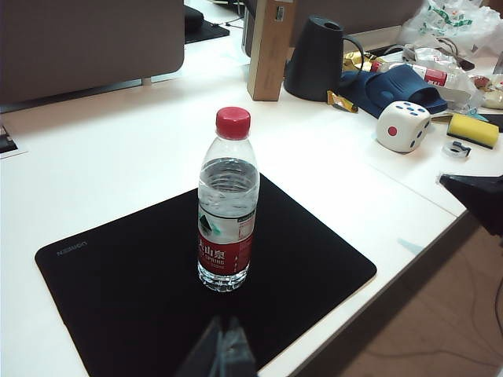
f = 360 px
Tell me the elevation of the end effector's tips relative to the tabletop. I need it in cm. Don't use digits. Twenty-nine centimetres.
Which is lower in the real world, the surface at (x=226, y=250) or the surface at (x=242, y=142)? The surface at (x=226, y=250).
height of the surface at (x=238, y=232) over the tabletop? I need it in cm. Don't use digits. Ten centimetres.
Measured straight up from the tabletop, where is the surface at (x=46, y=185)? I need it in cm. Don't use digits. Zero centimetres.
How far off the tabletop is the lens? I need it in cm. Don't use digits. Thirty-eight centimetres.
